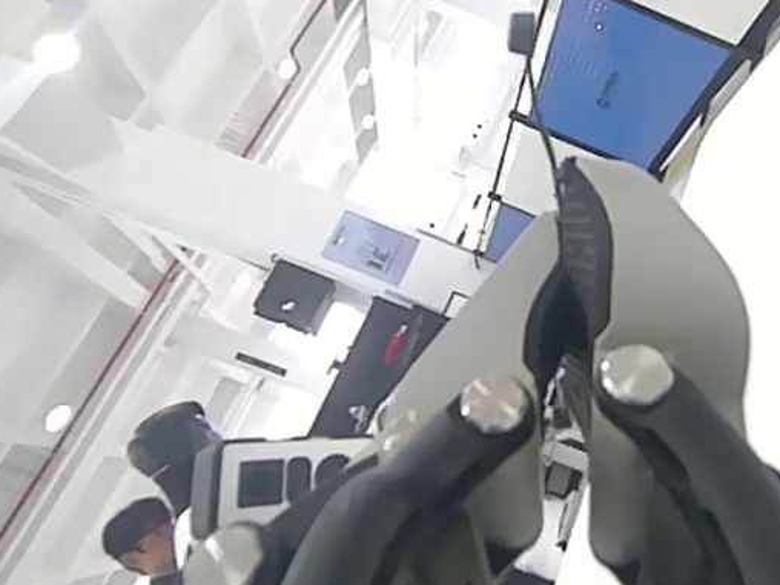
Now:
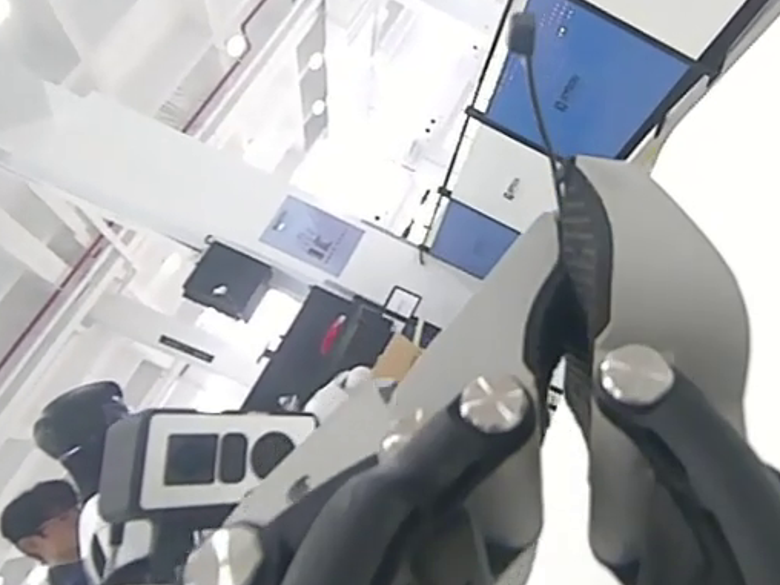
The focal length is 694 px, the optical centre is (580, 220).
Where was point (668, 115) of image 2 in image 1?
[711, 104]
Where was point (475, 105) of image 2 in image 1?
[518, 108]
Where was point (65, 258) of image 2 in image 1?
[145, 284]
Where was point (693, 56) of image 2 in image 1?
[733, 40]
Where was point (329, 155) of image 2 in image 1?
[381, 168]
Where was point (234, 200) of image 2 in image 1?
[295, 218]
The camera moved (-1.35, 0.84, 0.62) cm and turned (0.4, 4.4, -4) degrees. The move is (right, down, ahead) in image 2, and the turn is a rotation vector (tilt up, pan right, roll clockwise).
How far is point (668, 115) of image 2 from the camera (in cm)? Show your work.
Same point in image 1: (711, 104)
Lens distortion: small
With the camera's turn undone = (711, 104) rotated by (-0.4, -4.4, 4) degrees = (664, 118)
Parallax in x = 664 − 668 = -4 px, too small to triangulate
Depth by eye ≈ 384.5 cm
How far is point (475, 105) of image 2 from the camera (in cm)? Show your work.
Same point in image 1: (518, 108)
Lens distortion: small
With the camera's turn undone = (518, 108) rotated by (-0.4, -4.4, 4) degrees = (472, 106)
Parallax in x = 472 − 475 = -3 px, too small to triangulate
Depth by eye ≈ 426.2 cm
